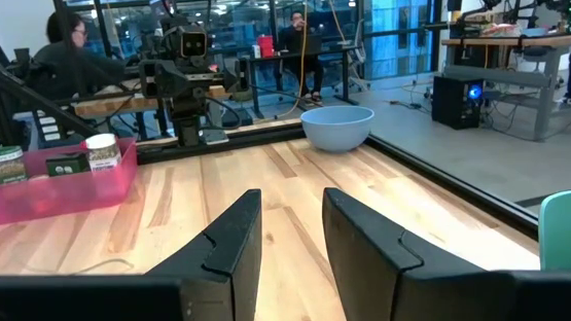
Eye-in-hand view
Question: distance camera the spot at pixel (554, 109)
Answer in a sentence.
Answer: Relative to the camera, the spot at pixel (554, 109) sits at a depth of 3.081 m.

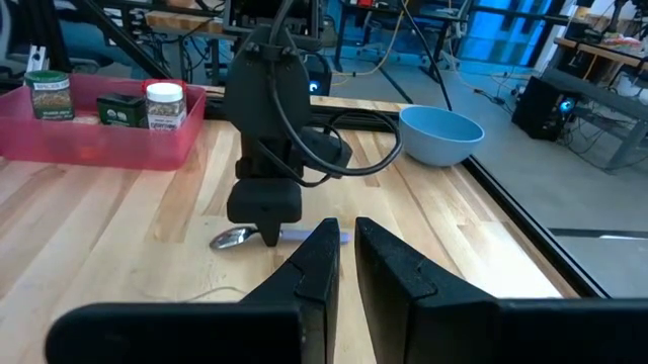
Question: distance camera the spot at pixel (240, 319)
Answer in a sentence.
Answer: Relative to the camera, the spot at pixel (240, 319) sits at a depth of 0.036 m.

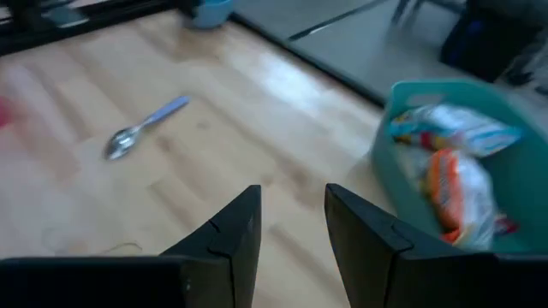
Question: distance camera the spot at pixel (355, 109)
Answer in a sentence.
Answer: Relative to the camera, the spot at pixel (355, 109) sits at a depth of 0.523 m.

